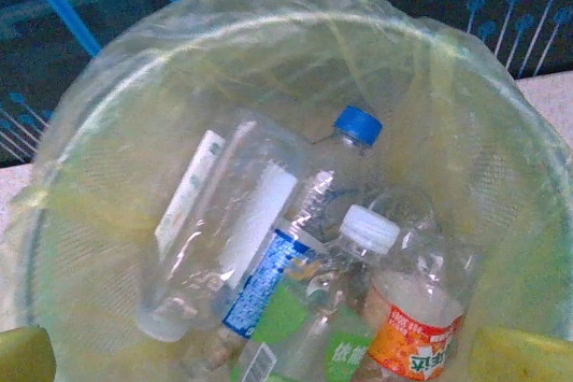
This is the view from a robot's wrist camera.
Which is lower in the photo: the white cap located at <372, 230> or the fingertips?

the fingertips

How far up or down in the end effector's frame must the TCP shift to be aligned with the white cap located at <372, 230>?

down 0.054 m

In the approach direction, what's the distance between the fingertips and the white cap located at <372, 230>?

0.137 m

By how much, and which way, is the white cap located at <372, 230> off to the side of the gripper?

right 0.066 m

